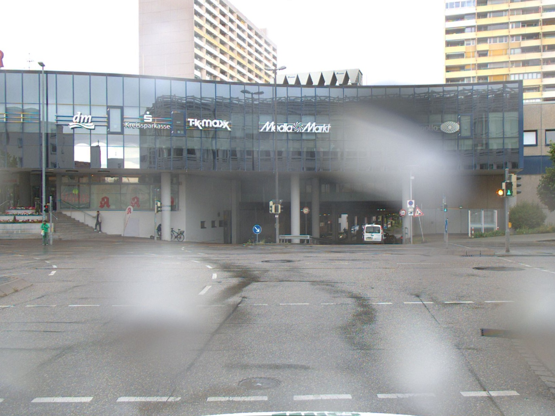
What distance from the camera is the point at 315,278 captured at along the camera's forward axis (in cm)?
1361

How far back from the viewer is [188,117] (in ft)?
155

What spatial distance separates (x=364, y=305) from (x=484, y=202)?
48.0 meters

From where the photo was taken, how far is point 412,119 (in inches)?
1861

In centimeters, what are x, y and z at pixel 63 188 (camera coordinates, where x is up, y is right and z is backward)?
(156, -1792, -4729)

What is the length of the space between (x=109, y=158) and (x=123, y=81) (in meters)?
5.79

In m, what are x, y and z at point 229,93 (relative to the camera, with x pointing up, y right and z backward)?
(8.94, -3.91, -45.86)

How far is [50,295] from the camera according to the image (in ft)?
35.5

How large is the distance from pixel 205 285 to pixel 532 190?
47.2 metres

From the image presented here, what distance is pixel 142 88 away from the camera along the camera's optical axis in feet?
143

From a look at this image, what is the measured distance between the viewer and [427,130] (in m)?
46.9

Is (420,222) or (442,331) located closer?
(442,331)

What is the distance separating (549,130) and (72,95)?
4198 centimetres

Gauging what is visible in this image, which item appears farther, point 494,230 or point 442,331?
point 494,230

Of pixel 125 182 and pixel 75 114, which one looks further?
pixel 125 182

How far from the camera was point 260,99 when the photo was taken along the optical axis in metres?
46.4

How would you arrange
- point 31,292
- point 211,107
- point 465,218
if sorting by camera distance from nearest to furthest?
point 31,292, point 211,107, point 465,218

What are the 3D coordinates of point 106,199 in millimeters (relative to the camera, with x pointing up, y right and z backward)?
(691, -14524, -47836)

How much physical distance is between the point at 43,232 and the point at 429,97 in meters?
31.9

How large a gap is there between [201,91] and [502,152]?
82.5ft

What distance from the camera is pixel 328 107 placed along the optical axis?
4733 cm

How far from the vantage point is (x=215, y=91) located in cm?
4545

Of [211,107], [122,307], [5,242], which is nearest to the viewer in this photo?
[122,307]
